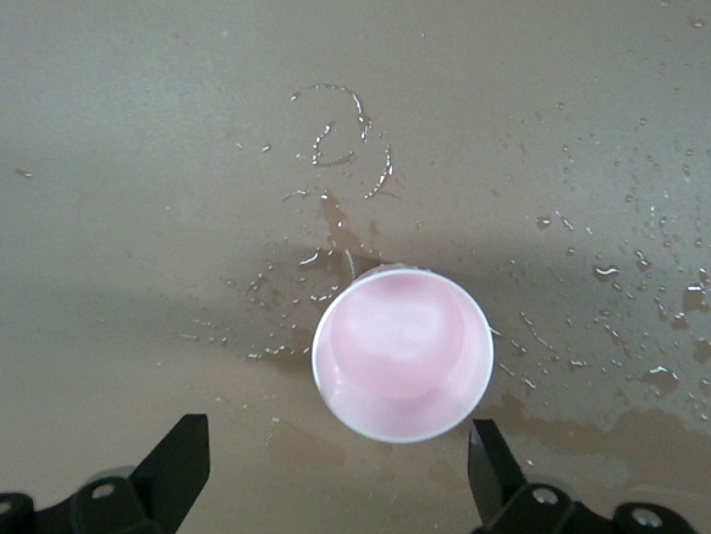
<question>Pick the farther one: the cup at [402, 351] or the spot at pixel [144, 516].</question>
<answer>cup at [402, 351]</answer>
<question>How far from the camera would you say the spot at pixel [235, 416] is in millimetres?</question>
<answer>294</answer>
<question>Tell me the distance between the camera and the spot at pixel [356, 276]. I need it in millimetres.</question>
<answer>279</answer>
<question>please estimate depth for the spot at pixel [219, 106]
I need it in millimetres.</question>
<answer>264</answer>
